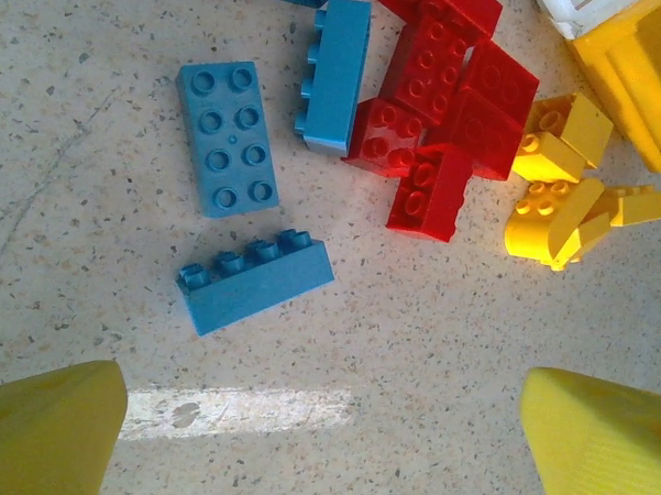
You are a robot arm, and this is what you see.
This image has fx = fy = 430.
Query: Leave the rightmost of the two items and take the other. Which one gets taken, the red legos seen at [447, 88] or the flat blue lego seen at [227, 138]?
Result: The flat blue lego
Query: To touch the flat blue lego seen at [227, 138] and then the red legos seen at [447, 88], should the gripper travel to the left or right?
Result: Right
